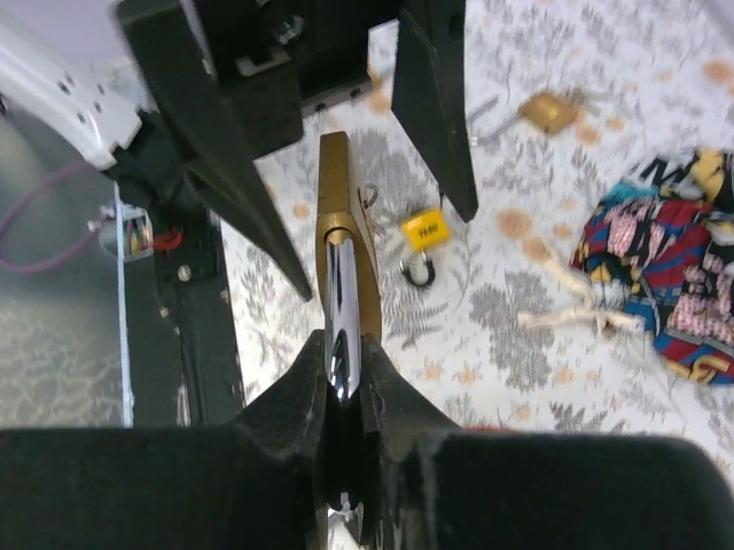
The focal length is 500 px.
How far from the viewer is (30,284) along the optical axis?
57.9 centimetres

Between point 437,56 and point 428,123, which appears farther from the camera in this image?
point 428,123

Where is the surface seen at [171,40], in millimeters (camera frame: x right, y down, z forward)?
(-62, -74, 153)

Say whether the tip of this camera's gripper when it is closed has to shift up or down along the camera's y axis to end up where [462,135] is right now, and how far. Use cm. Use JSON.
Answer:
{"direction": "up", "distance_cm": 8.0}

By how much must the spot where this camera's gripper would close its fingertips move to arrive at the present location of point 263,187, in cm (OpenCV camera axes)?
(-3.4, -5.4, 4.1)

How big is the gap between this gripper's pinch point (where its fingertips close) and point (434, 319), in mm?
394

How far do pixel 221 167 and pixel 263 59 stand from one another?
5.7 centimetres

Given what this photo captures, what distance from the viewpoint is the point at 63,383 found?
1.726 ft

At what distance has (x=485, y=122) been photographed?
2.097ft

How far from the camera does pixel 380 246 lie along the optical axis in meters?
0.574

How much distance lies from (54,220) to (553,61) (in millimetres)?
687

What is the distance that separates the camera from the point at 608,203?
552 millimetres

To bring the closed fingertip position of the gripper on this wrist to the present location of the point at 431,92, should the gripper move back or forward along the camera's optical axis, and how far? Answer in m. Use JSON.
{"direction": "forward", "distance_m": 0.061}

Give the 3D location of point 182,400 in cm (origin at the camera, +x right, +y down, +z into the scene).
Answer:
(-19.4, 13.2, 51.1)

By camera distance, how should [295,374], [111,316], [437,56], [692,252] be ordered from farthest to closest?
1. [111,316]
2. [692,252]
3. [437,56]
4. [295,374]

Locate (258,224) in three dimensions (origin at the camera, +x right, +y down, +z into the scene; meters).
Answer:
(-0.043, -0.020, 0.195)

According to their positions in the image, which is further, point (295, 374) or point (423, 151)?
point (423, 151)

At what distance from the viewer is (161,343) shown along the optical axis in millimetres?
538

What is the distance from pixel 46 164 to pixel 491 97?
60.4 cm

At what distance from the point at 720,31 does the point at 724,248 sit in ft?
1.351

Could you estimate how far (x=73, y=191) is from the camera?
0.636 m

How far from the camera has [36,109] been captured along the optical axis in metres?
0.422

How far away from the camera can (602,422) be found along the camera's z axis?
1.583 ft

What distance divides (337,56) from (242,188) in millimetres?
88

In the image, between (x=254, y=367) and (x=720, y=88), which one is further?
(x=720, y=88)

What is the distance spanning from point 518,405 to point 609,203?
0.796 feet

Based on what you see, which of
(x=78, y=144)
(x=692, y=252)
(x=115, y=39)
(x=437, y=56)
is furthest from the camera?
(x=115, y=39)
